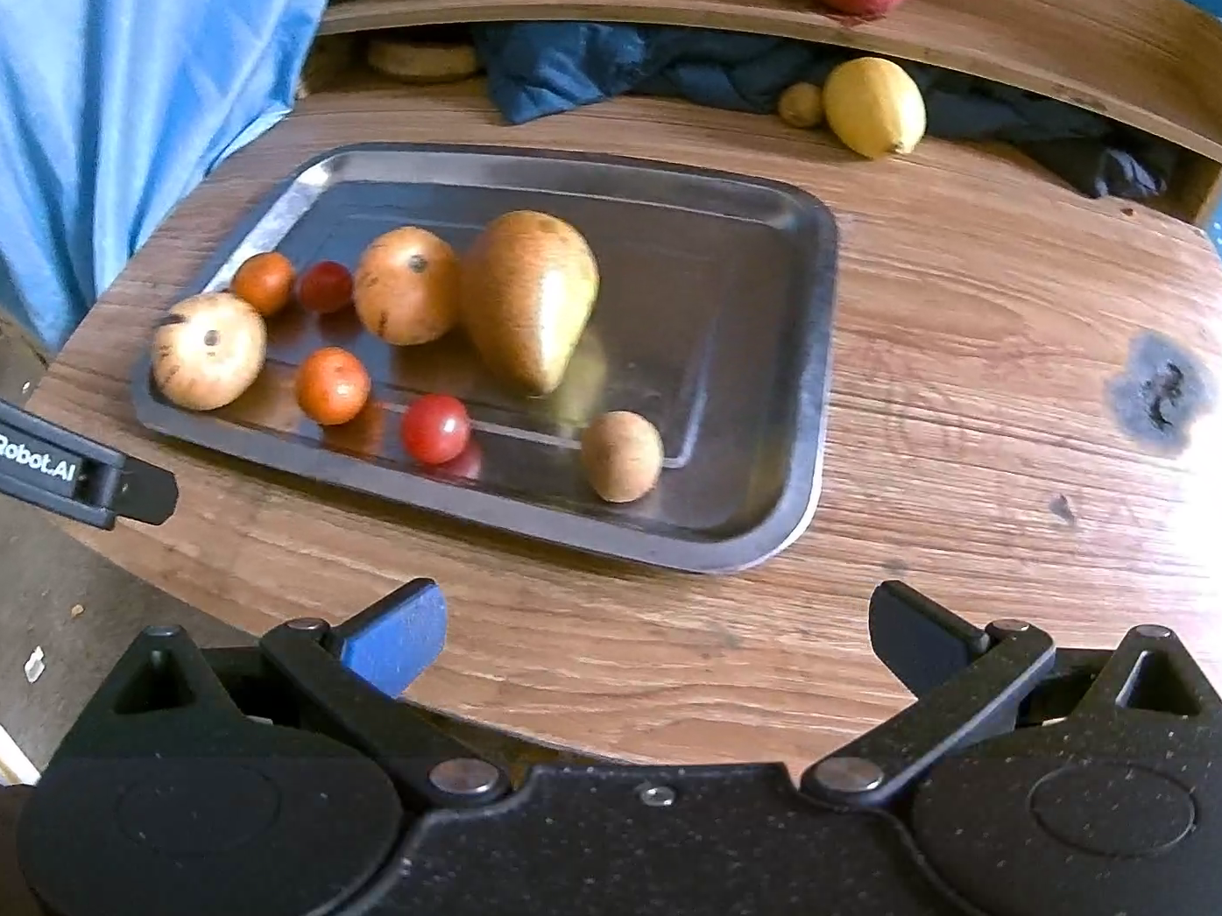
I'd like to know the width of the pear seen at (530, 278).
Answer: 0.050 m
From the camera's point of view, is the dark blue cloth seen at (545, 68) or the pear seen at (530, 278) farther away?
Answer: the dark blue cloth
